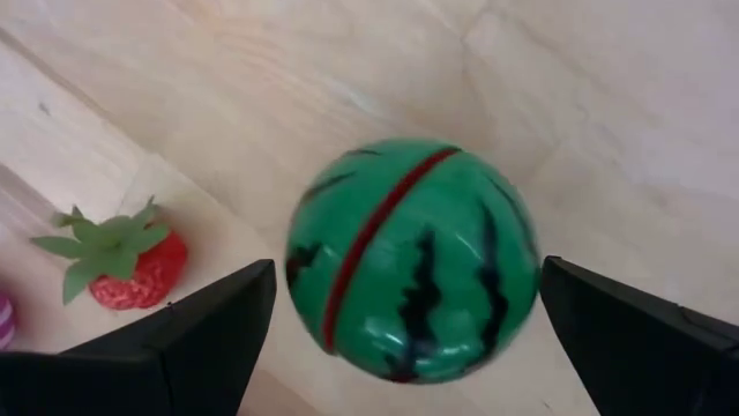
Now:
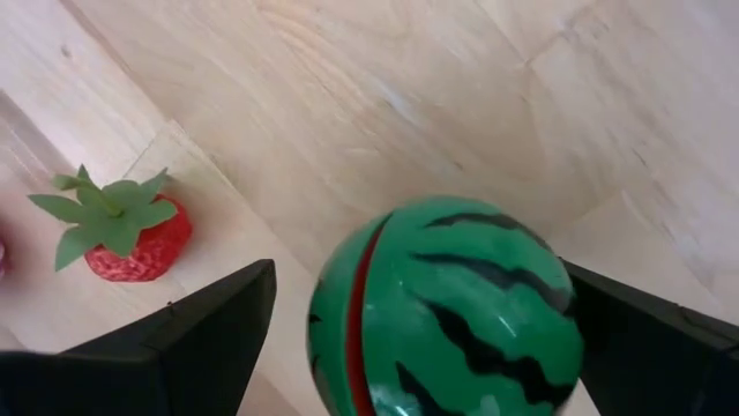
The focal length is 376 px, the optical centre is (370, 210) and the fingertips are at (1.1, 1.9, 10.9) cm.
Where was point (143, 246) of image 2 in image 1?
[143, 270]
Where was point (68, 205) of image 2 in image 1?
[68, 243]
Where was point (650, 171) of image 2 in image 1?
[588, 115]
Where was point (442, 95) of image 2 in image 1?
[394, 84]
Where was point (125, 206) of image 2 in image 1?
[120, 237]
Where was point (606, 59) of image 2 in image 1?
[527, 22]
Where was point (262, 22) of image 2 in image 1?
[220, 46]
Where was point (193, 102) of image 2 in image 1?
[167, 130]
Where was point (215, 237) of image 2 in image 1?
[210, 254]
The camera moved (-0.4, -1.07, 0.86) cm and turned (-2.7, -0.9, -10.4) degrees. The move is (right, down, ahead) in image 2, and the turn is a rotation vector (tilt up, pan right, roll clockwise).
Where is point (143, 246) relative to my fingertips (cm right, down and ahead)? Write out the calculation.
Match in image 1: (143, 270)
Lens distortion: small
With the camera's turn undone = (143, 270) rotated by (2.7, 0.9, 10.4) degrees = (146, 211)
Shift in y = 211 − 246 = -35 px
Pixels from centre = 211 − 210 = 1 px
Depth = (focal length × move down − pixels from centre × move ahead) / shift = (376 × (-1.07) − 1 × 0.86) / (-35) = (-402.32 − 0.86) / (-35) = -403.18 / (-35) = 11.5 cm
Right of the camera = (x − centre x) × depth / focal length = (143 − 370) × 11.5 / 376 = -6.9 cm
Down from the camera = (y − centre y) × depth / focal length = (246 − 210) × 11.5 / 376 = 1.1 cm
From the fingertips = (right, down, depth) − fingertips = (-6.9, 1.1, 11.5) − (1.1, 1.9, 10.9) = (-8.0, -0.8, 0.6) cm
Between the fingers? no
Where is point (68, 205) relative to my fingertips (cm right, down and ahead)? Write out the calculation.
Match in image 1: (68, 243)
Lens distortion: small
With the camera's turn undone = (68, 243) rotated by (2.7, 0.9, 10.4) degrees = (78, 171)
Shift in y = 171 − 205 = -34 px
Pixels from centre = 171 − 210 = -39 px
Depth = (focal length × move down − pixels from centre × move ahead) / shift = (376 × (-1.07) − (-39) × 0.86) / (-34) = (-402.32 − (-33.54)) / (-34) = -368.78 / (-34) = 10.8 cm
Right of the camera = (x − centre x) × depth / focal length = (68 − 370) × 10.8 / 376 = -8.7 cm
Down from the camera = (y − centre y) × depth / focal length = (205 − 210) × 10.8 / 376 = -0.1 cm
From the fingertips = (right, down, depth) − fingertips = (-8.7, -0.1, 10.8) − (1.1, 1.9, 10.9) = (-9.8, -2.0, -0.1) cm
Between the fingers? no
